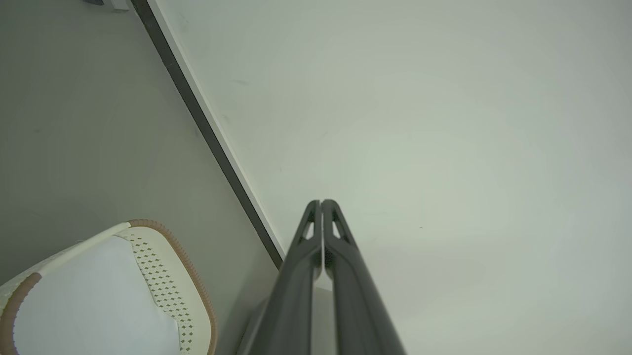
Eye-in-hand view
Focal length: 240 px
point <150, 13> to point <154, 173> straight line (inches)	16.3
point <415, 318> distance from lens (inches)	42.4
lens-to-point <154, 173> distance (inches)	22.4
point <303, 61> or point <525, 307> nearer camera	point <303, 61>
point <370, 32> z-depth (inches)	22.3
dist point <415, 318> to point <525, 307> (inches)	17.3
